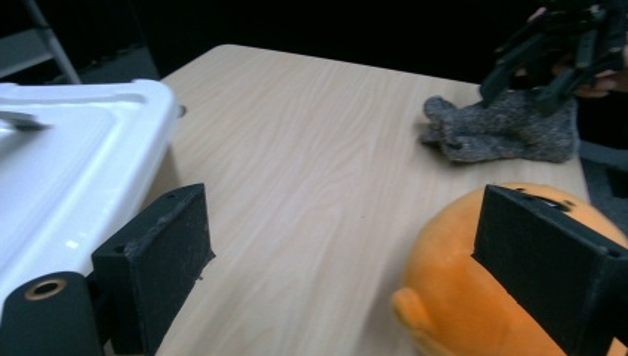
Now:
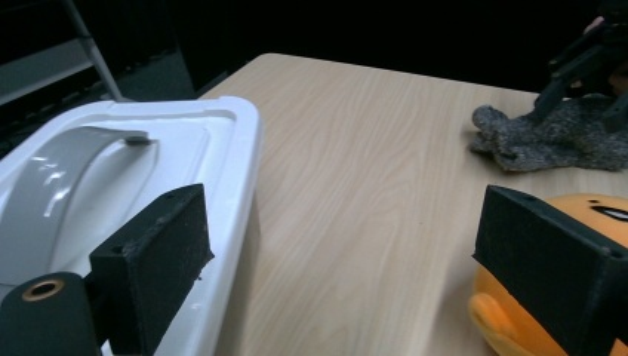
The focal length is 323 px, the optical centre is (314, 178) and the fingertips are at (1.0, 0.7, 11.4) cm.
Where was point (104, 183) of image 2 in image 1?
out of view
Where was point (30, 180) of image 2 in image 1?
out of view
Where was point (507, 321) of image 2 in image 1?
[426, 316]
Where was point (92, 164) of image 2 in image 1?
out of view
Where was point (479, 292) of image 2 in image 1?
[403, 287]
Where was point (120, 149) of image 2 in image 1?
[8, 134]
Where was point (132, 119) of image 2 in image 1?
[32, 103]
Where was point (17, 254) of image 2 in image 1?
out of view
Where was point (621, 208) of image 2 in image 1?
[550, 198]
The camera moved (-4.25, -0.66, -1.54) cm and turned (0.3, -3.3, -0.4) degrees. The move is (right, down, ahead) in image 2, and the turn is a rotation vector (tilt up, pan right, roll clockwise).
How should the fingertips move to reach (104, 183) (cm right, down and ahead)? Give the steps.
Same point in image 1: out of view, so can't triangulate
Depth by eye: about 19.0 cm
Right of the camera = (x - centre x) * depth / focal length = (104 - 314) * 19.0 / 323 = -12.4 cm
Down from the camera = (y - centre y) * depth / focal length = (183 - 178) * 19.0 / 323 = 0.3 cm
Offset = (right, down, depth) - fingertips = (-12.4, 0.3, 19.0) - (1.0, 0.7, 11.4) = (-13.4, -0.4, 7.6) cm
Is that point where the fingertips would close? no
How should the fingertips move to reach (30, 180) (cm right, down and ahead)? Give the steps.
Same point in image 1: out of view, so can't triangulate
Depth by eye: about 15.2 cm
Right of the camera = (x - centre x) * depth / focal length = (30 - 314) * 15.2 / 323 = -13.4 cm
Down from the camera = (y - centre y) * depth / focal length = (180 - 178) * 15.2 / 323 = 0.1 cm
Offset = (right, down, depth) - fingertips = (-13.4, 0.1, 15.2) - (1.0, 0.7, 11.4) = (-14.4, -0.6, 3.8) cm
Is that point where the fingertips would close? no
